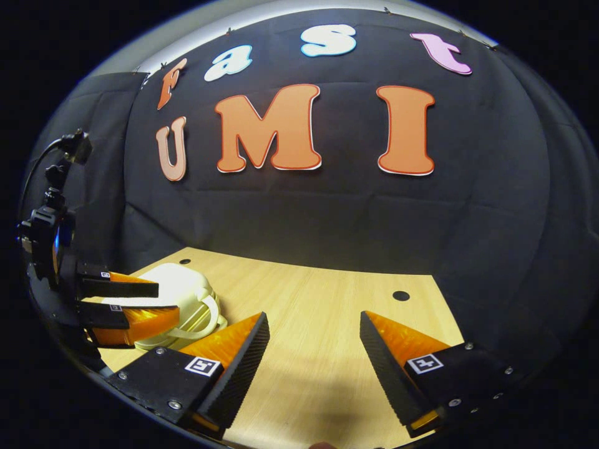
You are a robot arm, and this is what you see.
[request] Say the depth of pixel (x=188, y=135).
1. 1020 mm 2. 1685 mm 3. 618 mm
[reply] 3
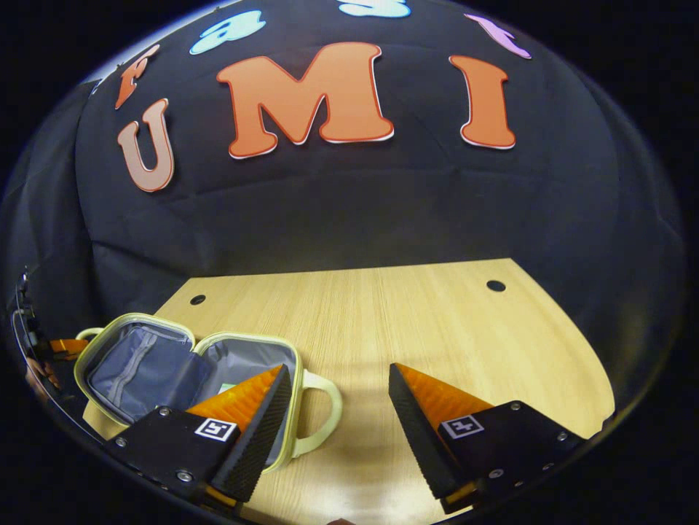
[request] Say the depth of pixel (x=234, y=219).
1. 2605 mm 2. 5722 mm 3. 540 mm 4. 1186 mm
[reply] 3
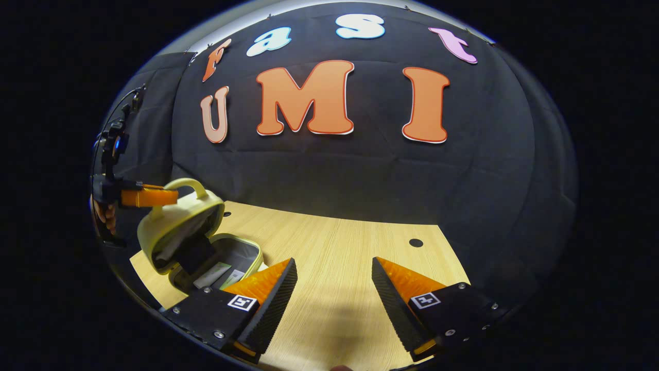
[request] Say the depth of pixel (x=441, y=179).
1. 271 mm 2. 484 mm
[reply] 2
